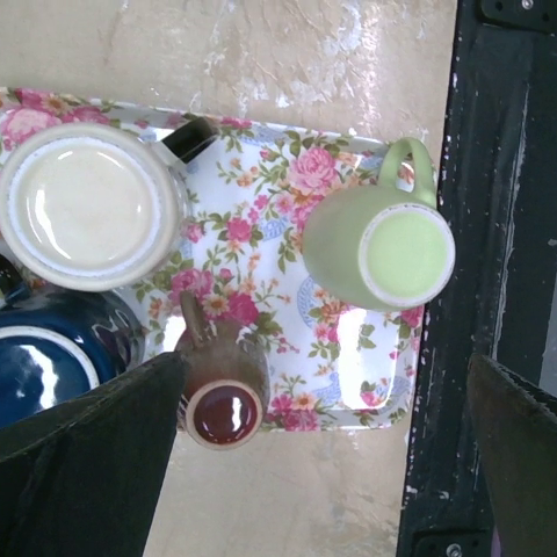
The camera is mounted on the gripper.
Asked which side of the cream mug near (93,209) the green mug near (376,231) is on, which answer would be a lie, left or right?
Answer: left
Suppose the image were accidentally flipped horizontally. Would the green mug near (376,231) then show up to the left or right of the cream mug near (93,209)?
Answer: left
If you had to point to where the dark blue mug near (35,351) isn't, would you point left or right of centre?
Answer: right
